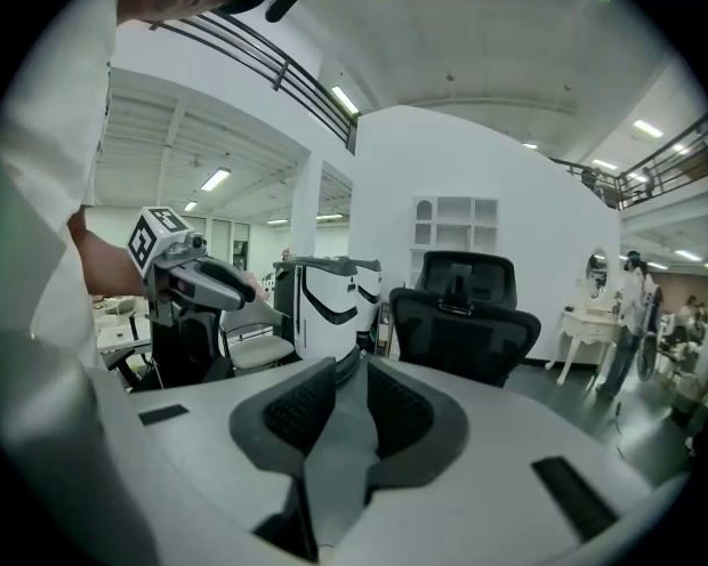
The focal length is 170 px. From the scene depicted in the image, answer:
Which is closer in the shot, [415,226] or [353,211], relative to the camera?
[415,226]

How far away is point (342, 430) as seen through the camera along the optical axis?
94.4 centimetres

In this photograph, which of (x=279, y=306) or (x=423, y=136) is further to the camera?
(x=423, y=136)

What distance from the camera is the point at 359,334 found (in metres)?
1.993

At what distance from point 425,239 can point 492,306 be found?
5.603ft

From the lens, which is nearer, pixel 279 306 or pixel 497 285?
pixel 497 285

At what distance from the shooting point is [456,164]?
1.682 m

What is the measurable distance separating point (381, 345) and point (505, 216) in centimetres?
202.6

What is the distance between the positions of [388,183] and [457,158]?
0.982 metres

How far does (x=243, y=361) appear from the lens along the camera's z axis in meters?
0.915

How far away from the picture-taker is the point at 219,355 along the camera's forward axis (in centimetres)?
73.9

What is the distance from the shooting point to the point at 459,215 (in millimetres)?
1770

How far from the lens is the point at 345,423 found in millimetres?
1000

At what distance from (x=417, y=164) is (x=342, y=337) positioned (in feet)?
7.602

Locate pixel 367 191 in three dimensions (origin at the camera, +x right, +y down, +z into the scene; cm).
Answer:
(20.3, -140.9, 243.0)

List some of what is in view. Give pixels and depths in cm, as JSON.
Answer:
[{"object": "chair", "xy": [467, 313], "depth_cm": 43.8}]

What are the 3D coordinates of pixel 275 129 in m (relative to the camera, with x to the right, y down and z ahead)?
(-0.768, -1.498, 1.241)

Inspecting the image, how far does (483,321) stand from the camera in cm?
42.8
